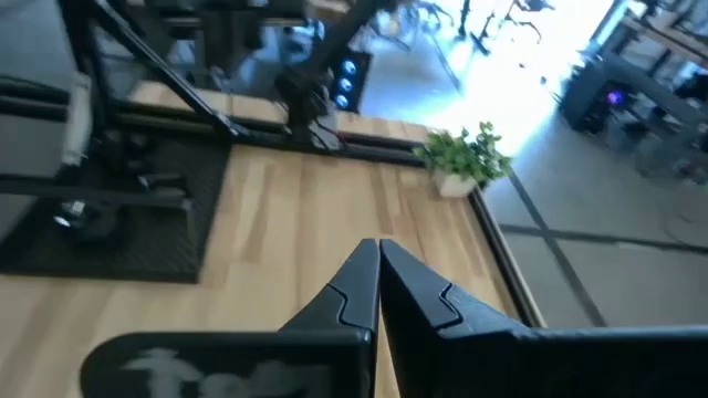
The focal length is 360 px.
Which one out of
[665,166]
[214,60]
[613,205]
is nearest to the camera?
[214,60]

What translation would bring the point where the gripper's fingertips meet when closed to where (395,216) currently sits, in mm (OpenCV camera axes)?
(71, 18, 562)

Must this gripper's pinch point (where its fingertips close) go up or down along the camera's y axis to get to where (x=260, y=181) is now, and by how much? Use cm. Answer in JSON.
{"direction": "up", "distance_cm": 4.5}

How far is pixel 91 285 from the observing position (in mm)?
455

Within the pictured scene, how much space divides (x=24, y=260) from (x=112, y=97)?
32.0 cm

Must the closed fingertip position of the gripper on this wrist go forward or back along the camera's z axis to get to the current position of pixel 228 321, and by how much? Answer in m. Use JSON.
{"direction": "forward", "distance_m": 0.353}

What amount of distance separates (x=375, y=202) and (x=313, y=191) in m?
0.12

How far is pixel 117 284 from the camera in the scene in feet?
1.52

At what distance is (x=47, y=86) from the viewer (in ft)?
2.27

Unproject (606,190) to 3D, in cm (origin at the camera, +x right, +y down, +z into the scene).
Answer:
(184.7, -4.1, 258.2)

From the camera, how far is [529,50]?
4.50m

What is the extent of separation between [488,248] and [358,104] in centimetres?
185.6

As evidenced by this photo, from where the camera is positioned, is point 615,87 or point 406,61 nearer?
point 615,87

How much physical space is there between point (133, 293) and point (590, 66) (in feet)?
12.56

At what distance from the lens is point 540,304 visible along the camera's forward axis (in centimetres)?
168.0

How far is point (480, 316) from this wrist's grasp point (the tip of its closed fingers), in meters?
0.05

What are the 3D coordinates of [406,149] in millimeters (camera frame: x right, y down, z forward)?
(124, -105, 814)

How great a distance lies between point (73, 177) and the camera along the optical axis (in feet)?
1.87

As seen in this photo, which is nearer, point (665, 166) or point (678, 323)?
point (678, 323)

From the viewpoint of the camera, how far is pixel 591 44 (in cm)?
425.7

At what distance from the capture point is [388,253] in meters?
0.09

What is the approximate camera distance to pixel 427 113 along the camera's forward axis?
2853 mm

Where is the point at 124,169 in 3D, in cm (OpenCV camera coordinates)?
(-37.8, -4.4, 59.4)

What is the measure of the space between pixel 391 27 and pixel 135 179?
3.70m

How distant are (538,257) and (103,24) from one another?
6.665 feet

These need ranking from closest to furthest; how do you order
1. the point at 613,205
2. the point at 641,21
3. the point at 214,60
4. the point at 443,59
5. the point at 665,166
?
the point at 214,60 → the point at 613,205 → the point at 665,166 → the point at 641,21 → the point at 443,59
